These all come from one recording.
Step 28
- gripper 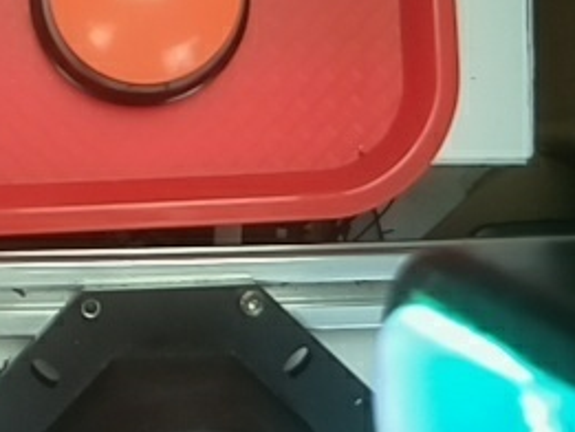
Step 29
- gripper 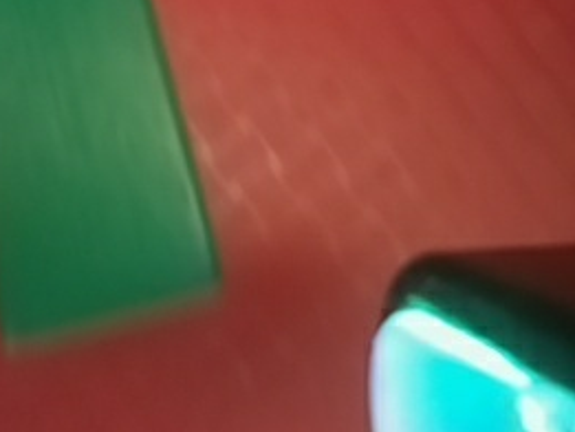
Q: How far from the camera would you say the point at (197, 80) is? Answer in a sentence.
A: That's 12.3 cm.
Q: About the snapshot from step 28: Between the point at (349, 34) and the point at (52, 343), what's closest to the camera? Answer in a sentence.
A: The point at (52, 343) is closest.
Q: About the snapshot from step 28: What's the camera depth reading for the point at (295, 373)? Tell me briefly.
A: Maybe 26.6 cm.
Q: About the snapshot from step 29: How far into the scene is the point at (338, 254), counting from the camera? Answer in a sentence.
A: That's 12.7 cm.
